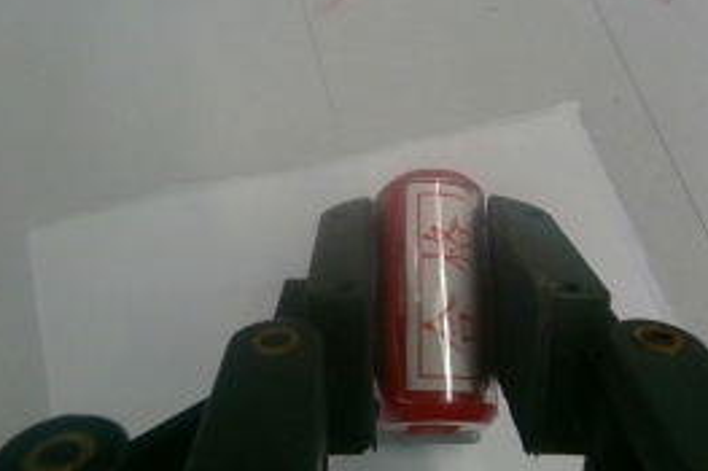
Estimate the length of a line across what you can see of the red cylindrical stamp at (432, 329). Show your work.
True size ≈ 4.0 cm
Edges: (423, 170), (439, 433)
Size in pixels = sqrt((439 - 423)^2 + (433 - 170)^2) = 263 px
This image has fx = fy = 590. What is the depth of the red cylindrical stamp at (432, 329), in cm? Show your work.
Depth = focal length * true size / size in pixels = 590 * 4.0 / 263 = 9.0 cm
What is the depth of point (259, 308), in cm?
14.6
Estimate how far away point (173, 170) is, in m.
0.159
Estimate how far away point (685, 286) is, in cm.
15.6
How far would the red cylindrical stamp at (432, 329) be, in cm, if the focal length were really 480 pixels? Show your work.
Depth = focal length * true size / size in pixels = 480 * 4.0 / 263 = 7.3 cm
